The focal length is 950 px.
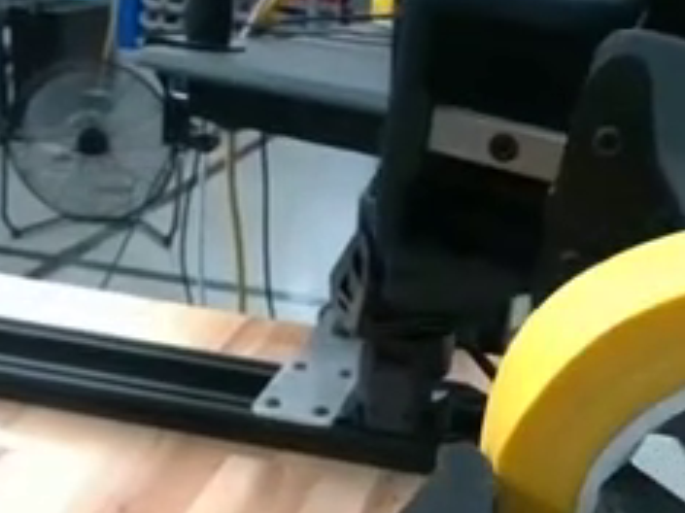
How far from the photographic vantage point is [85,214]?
340.7cm

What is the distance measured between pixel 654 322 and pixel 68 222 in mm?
3345

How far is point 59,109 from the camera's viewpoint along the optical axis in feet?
11.229

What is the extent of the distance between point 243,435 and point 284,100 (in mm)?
457

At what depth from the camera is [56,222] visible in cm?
329.4

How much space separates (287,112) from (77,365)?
1.290ft

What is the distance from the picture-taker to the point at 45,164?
3403mm

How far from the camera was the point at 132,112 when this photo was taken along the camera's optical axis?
3.466m

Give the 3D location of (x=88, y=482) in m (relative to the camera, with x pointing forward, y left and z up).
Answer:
(0.529, 0.137, -0.125)

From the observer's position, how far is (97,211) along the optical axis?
3.425 m

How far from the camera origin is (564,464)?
95 mm

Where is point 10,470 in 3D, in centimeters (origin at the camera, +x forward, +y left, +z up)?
(53.7, 18.2, -11.9)

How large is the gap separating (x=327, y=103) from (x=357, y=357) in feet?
1.229

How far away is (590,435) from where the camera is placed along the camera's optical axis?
94 millimetres

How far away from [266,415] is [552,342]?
479mm

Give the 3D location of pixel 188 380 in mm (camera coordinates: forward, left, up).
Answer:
(627, 99, -81)

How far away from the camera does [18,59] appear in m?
3.721

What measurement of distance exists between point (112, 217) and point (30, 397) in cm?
284.6
